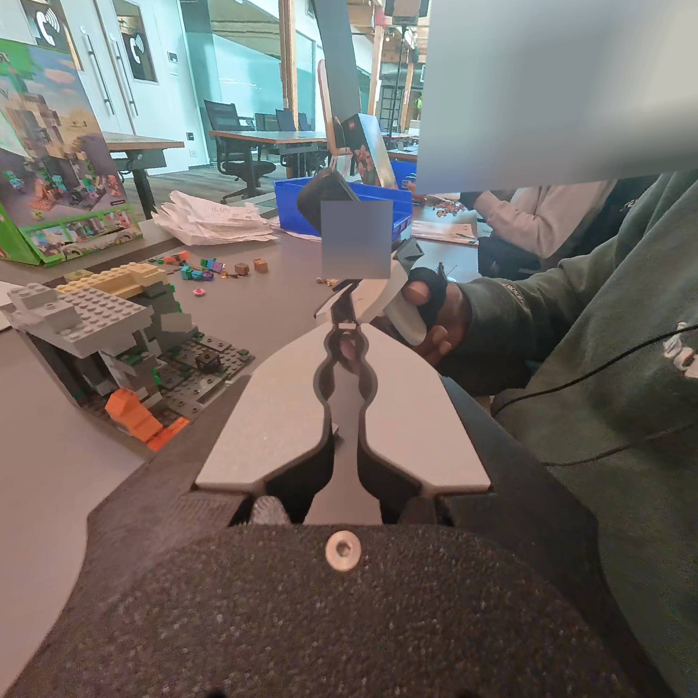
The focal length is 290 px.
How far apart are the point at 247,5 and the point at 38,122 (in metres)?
6.936

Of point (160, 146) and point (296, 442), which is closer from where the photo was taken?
point (296, 442)

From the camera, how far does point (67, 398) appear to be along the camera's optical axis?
252 mm

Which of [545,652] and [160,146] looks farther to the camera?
[160,146]

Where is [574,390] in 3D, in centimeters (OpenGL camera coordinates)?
(17.9, -3.3, -23.2)

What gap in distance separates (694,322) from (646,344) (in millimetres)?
26

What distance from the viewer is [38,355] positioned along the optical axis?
22.2 centimetres

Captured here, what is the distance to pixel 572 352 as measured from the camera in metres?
0.257

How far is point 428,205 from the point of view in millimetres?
1150

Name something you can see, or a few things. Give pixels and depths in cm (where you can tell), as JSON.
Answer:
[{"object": "smooth grey table", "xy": [272, 317], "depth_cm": 39.2}, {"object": "blue plastic bin", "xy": [291, 211]}, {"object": "black fingerless glove", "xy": [434, 313], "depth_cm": 20.3}, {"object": "tall green printed cardboard box", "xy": [56, 170], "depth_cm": 44.9}]

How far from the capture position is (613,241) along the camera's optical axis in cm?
30.9

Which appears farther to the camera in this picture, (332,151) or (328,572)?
(332,151)

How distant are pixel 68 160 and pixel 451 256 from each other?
0.717 metres

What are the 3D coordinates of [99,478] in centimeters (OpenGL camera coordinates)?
(-17.7, -9.2, -20.8)

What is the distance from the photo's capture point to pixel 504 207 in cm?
90.8

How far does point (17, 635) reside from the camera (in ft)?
0.475

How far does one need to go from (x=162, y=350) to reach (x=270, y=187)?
4.573 m

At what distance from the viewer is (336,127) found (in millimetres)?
926
